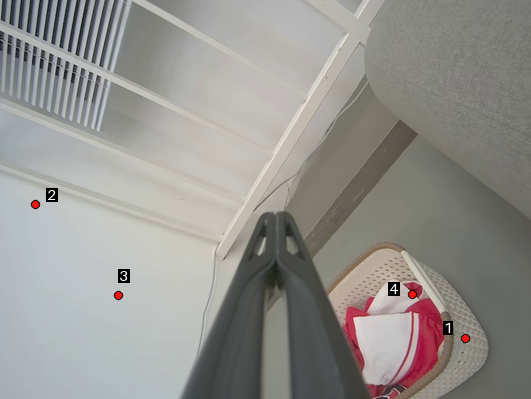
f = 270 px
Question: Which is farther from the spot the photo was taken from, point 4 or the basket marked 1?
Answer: Point 4.

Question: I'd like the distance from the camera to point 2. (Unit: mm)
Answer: 836 mm.

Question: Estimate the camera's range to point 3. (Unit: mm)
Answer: 898 mm.

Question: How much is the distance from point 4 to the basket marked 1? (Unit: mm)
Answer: 151 mm.

